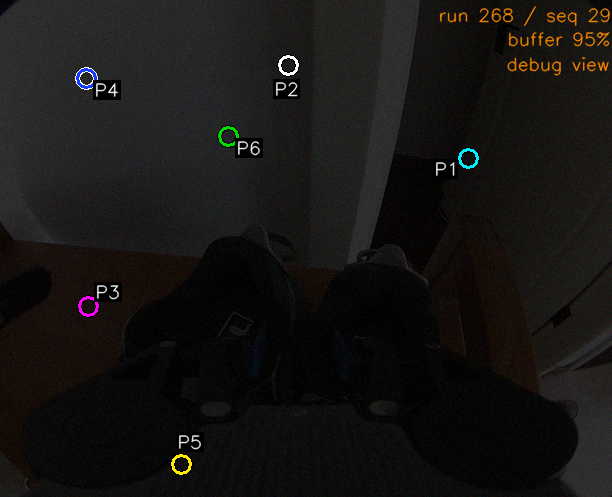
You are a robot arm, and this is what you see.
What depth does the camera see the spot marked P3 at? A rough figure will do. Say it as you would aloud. Twenty-seven centimetres.
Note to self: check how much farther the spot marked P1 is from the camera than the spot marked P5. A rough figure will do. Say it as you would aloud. One hundred fifteen centimetres.
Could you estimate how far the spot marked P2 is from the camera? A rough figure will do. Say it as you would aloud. Twenty-three centimetres.
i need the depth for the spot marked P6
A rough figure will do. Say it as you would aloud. Thirty centimetres.
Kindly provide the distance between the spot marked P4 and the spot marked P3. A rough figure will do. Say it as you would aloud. Twenty-eight centimetres.
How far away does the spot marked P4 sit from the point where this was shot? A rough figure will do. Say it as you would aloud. Twenty-two centimetres.
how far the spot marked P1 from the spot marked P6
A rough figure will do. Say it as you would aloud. One hundred thirty-two centimetres.
